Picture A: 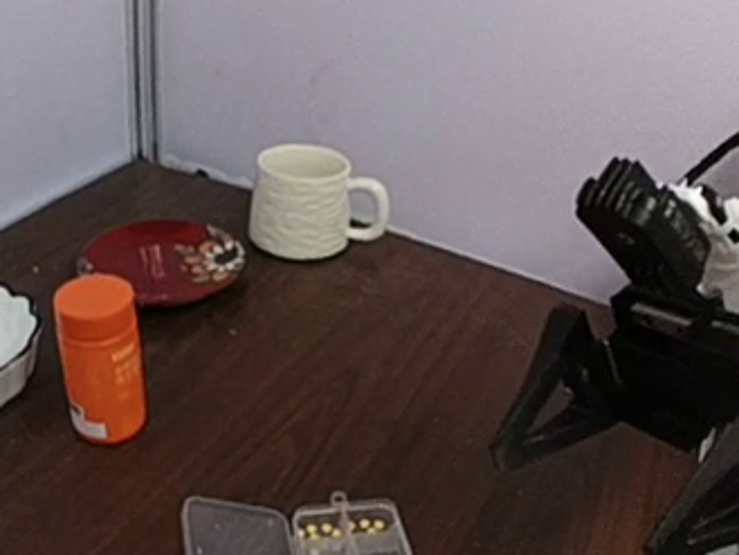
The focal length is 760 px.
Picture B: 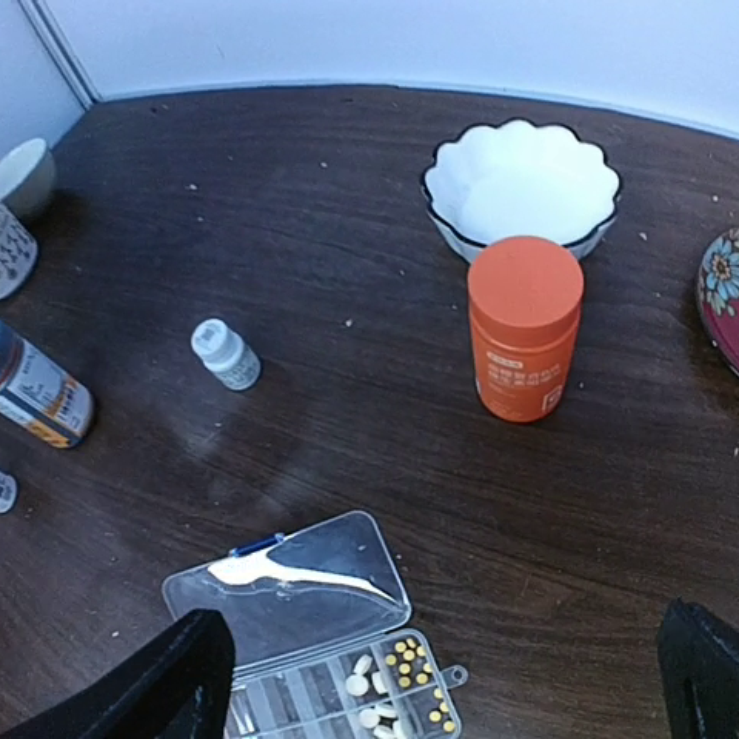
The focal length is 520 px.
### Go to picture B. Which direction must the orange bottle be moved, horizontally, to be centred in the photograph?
left

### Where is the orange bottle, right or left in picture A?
left

